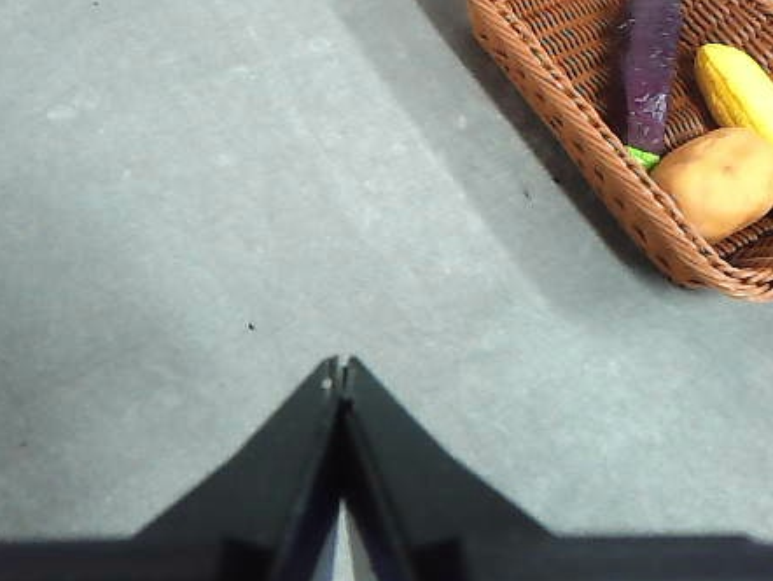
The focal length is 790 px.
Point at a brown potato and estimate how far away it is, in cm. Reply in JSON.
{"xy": [724, 177], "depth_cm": 43.6}
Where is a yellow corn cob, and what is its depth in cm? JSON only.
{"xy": [744, 98], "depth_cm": 47.9}
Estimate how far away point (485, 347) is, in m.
0.430
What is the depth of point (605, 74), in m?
0.530
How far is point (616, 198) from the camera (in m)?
0.452
